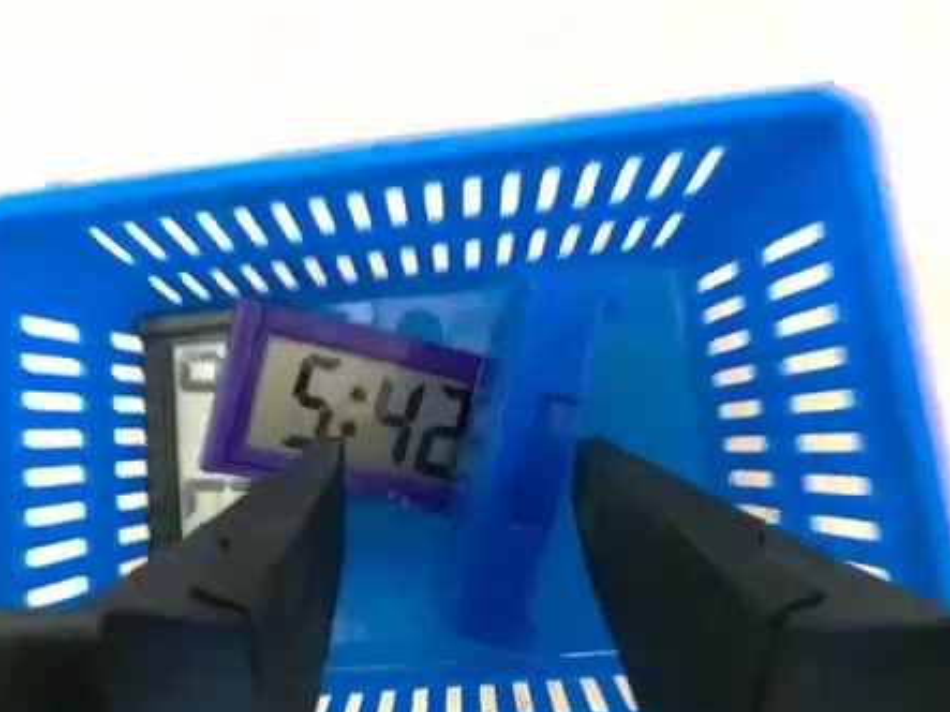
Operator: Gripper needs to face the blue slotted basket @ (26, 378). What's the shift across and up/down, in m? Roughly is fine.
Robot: Left: 0.08 m, then up: 0.01 m
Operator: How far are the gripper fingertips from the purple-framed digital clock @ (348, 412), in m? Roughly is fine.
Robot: 0.03 m
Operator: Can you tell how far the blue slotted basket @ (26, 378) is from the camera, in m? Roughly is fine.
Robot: 0.12 m
